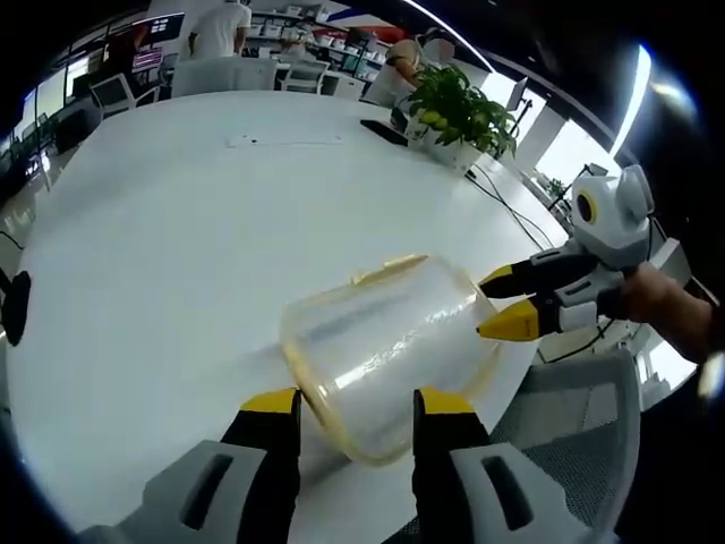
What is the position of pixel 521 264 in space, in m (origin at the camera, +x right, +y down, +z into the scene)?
(0.155, -0.015, 0.189)

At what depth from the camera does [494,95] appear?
3673mm

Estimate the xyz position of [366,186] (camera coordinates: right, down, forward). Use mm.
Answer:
(14, -161, 390)

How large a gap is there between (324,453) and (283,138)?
1.695 ft

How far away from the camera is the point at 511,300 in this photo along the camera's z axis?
348 millimetres

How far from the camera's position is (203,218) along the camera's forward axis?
0.23 metres

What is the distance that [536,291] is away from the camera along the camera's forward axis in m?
0.18

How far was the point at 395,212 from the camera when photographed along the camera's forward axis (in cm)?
36.8

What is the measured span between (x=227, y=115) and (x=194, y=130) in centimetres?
13.5

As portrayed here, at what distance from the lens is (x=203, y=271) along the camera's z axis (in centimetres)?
19.5

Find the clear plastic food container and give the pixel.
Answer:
(385, 346)

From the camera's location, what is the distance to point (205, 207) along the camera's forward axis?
0.24 m

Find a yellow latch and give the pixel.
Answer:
(389, 269)

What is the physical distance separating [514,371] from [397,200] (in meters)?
0.33

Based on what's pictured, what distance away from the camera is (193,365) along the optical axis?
0.15 m

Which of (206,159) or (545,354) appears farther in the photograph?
(545,354)

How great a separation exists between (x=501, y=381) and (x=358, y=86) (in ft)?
11.92

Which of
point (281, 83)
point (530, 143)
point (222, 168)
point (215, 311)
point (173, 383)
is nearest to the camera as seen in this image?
point (173, 383)

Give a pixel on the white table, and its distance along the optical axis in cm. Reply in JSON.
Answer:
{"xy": [170, 227], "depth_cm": 20.6}

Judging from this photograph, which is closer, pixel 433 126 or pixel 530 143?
pixel 433 126
